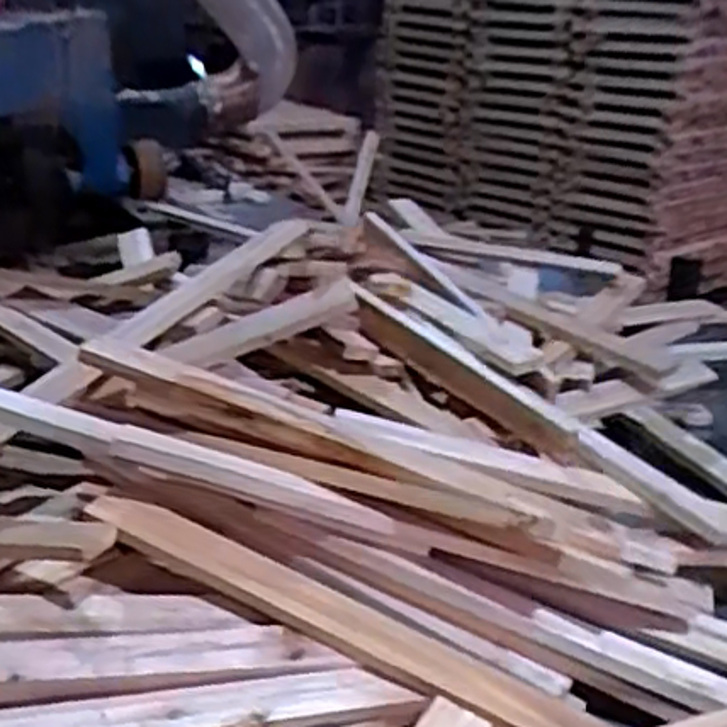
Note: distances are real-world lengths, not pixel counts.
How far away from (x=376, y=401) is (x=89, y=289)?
1.258 feet

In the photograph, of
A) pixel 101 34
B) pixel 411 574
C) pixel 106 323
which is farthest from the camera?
pixel 101 34

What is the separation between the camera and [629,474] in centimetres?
96.2

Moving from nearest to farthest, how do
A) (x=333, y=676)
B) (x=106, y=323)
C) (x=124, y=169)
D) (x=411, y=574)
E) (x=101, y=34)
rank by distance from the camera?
(x=333, y=676) < (x=411, y=574) < (x=106, y=323) < (x=101, y=34) < (x=124, y=169)

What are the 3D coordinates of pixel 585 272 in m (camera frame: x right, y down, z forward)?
(0.319, -0.131, 1.475)

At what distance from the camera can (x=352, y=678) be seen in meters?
0.75

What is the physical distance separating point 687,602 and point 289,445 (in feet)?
1.21

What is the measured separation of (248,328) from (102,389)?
0.17 m

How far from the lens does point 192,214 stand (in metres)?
1.79

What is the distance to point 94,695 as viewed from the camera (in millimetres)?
709

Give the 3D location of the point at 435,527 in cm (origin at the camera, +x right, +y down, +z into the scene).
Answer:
(5.9, 13.3, 82.7)

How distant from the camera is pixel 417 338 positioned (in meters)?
1.16

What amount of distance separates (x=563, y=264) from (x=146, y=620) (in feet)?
2.94

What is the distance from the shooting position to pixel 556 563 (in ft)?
2.68

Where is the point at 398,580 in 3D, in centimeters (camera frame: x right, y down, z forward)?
(2.9, 17.8, 83.6)

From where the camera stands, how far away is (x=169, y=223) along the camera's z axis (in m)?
1.80

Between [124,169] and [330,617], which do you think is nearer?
[330,617]

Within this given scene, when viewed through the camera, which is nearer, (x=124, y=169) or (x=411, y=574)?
(x=411, y=574)

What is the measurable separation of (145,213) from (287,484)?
3.468 feet

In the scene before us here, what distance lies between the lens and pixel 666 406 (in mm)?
1295

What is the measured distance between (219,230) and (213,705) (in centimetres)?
103.3

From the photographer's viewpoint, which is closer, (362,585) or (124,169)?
(362,585)

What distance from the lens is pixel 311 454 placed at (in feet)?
2.83
